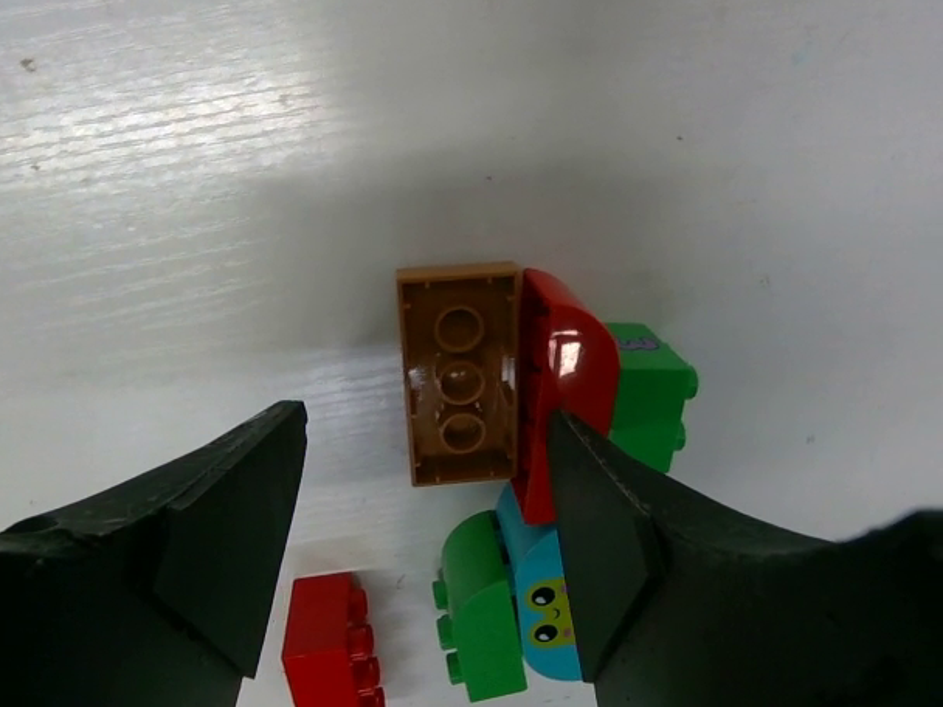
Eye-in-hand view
Is the red curved brick located at column 568, row 363 to your left, gripper-wise? (yes/no) No.
How far to go forward till I'm level with the red curved brick located at column 568, row 363, in millimeters? Just the number. 9
From the wrist camera view, how far is the tan studded brick located at column 458, row 371 from the fingertips, in millimeters? Just the number. 24
